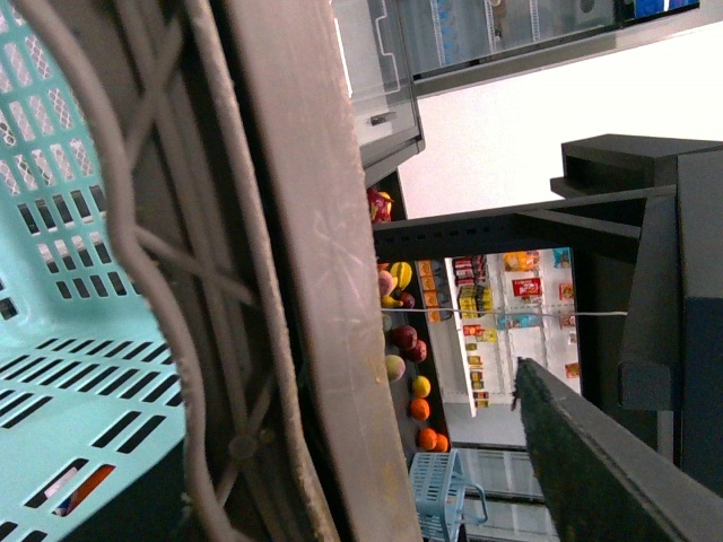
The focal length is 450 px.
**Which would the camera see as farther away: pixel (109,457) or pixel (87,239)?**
pixel (87,239)

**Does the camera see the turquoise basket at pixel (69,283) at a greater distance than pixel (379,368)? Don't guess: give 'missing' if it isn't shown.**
Yes

